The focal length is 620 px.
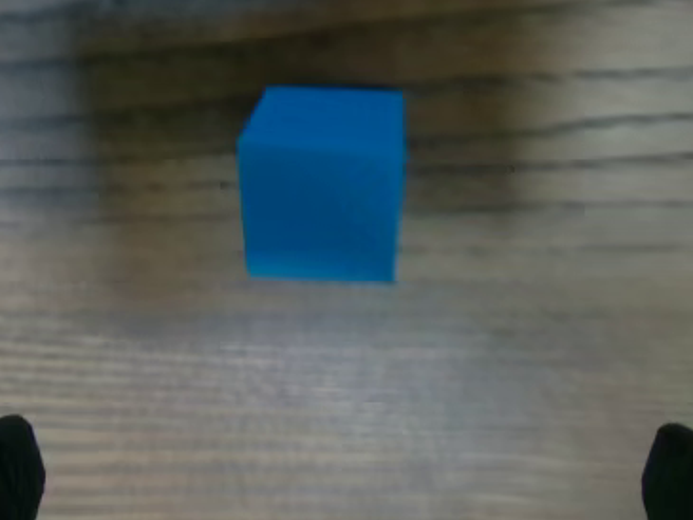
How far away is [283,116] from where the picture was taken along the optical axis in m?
0.104

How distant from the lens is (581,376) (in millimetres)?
150

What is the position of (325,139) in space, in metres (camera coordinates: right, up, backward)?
(-0.003, 0.019, -0.097)

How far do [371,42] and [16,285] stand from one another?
9.9cm

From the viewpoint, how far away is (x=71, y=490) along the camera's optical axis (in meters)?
0.185

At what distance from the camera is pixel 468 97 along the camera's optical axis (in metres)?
0.116

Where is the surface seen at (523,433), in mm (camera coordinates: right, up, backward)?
(46, -45, -162)

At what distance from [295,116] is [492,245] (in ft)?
0.174

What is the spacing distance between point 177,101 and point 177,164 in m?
0.013

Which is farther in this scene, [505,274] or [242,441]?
[242,441]

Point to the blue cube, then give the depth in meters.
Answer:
(325,183), 0.097 meters

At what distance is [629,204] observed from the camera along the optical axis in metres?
0.126

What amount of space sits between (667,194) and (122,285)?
11.9 centimetres

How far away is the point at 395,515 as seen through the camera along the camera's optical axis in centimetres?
18.3

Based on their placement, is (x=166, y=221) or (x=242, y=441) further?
(x=242, y=441)

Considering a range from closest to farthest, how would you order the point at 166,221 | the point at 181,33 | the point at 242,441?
the point at 181,33 < the point at 166,221 < the point at 242,441

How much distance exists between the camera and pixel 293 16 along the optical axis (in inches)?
4.32

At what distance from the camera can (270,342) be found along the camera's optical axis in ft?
0.491
